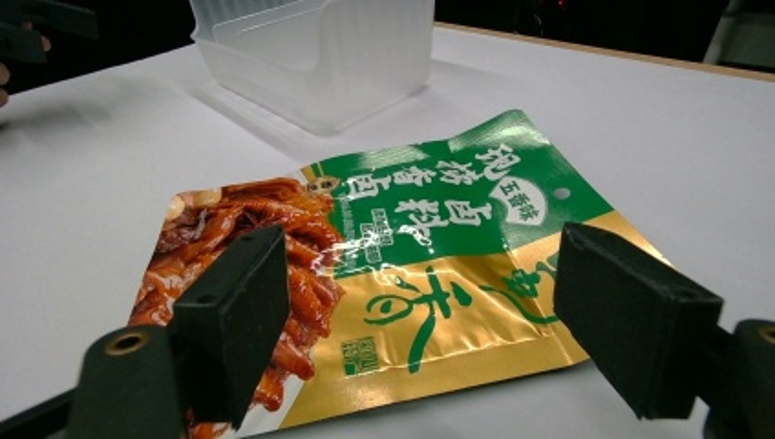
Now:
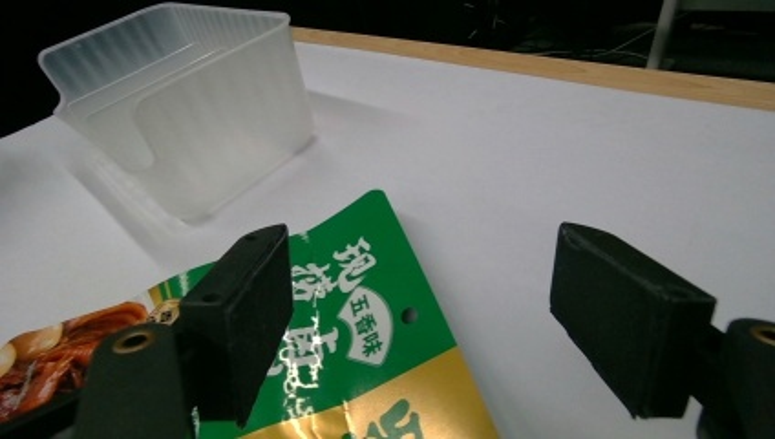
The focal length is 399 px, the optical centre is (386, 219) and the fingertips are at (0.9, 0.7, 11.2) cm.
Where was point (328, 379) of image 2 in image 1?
[490, 234]
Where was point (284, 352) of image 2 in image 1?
[446, 213]
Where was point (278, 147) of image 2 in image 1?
[400, 86]
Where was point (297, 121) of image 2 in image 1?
[419, 67]
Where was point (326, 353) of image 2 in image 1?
[483, 220]
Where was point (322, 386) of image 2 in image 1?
[487, 238]
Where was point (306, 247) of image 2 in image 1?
[447, 150]
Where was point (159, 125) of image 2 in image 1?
[331, 31]
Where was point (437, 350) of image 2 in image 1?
[596, 213]
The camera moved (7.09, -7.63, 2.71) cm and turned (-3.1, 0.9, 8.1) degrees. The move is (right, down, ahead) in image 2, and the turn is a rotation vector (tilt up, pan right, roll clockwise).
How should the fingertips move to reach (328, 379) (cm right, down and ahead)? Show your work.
Match in image 1: (490, 234)
Lens distortion: small
Corrected for the turn = (490, 234) rotated by (3.1, -0.9, -8.1) degrees = (483, 198)
Parallax in y = 198 - 379 = -181 px
Pixels from centre = 198 - 219 = -21 px
Depth = (focal length * move down - pixels from centre * move ahead) / parallax = (399 * (-7.63) - (-21) * 2.71) / (-181) = (-3044.37 - (-56.91)) / (-181) = -2987.46 / (-181) = 16.5 cm
Right of the camera = (x - centre x) * depth / focal length = (328 - 386) * 16.5 / 399 = -2.4 cm
Down from the camera = (y - centre y) * depth / focal length = (379 - 219) * 16.5 / 399 = 6.6 cm
Offset = (right, down, depth) - fingertips = (-2.4, 6.6, 16.5) - (0.9, 0.7, 11.2) = (-3.3, 5.9, 5.3) cm
Between the fingers? no
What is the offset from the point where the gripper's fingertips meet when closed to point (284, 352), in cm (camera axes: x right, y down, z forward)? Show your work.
Match in image 1: (446, 213)
Lens distortion: small
Corrected for the turn = (446, 213) rotated by (3.1, -0.9, -8.1) degrees = (437, 184)
Parallax in y = 184 - 352 = -168 px
Pixels from centre = 184 - 219 = -35 px
Depth = (focal length * move down - pixels from centre * move ahead) / parallax = (399 * (-7.63) - (-35) * 2.71) / (-168) = (-3044.37 - (-94.85)) / (-168) = -2949.52 / (-168) = 17.6 cm
Right of the camera = (x - centre x) * depth / focal length = (284 - 386) * 17.6 / 399 = -4.5 cm
Down from the camera = (y - centre y) * depth / focal length = (352 - 219) * 17.6 / 399 = 5.9 cm
Offset = (right, down, depth) - fingertips = (-4.5, 5.9, 17.6) - (0.9, 0.7, 11.2) = (-5.4, 5.2, 6.4) cm
Between the fingers? no
